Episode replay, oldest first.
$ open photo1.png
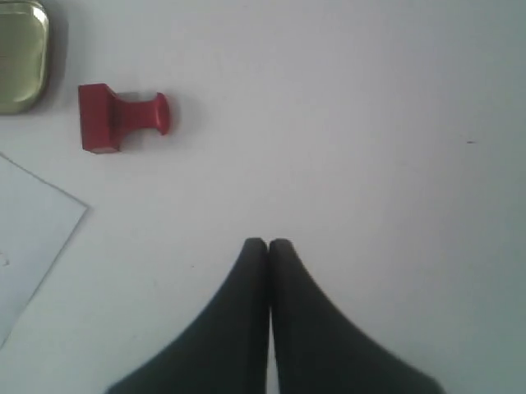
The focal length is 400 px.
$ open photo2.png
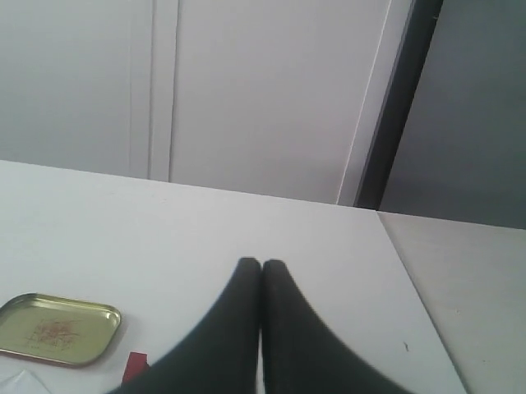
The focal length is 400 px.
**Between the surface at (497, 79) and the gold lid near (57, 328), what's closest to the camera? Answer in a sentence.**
In this photo, of the surface at (497, 79) and the gold lid near (57, 328), the one closer to the camera is the gold lid near (57, 328).

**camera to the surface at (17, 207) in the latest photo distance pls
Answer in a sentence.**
The surface at (17, 207) in the latest photo has a depth from the camera of 70.0 centimeters.

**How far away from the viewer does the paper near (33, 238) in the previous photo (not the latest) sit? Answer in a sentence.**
The paper near (33, 238) in the previous photo (not the latest) sits 28.4 centimeters from the camera.

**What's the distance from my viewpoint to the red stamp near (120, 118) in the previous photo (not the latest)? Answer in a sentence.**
From where the picture was taken, the red stamp near (120, 118) in the previous photo (not the latest) is about 27.7 centimeters away.

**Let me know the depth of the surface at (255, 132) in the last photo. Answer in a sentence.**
The z-distance from the camera to the surface at (255, 132) in the last photo is 89.6 centimeters.

